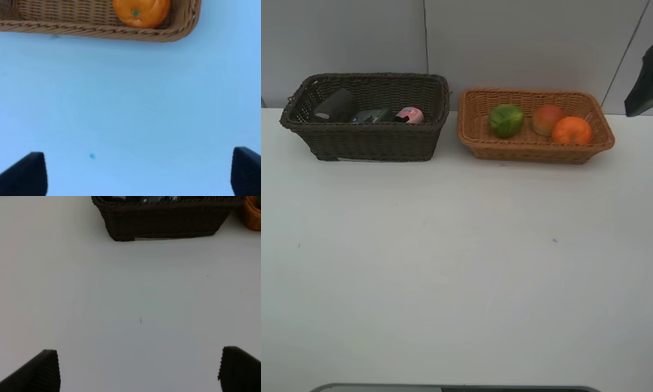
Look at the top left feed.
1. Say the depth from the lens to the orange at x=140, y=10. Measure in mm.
about 333 mm
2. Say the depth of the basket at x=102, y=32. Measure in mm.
about 334 mm
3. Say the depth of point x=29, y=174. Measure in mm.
about 101 mm
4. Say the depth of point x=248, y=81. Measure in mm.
about 365 mm
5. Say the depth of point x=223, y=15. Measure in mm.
about 380 mm
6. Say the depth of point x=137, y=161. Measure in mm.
about 361 mm
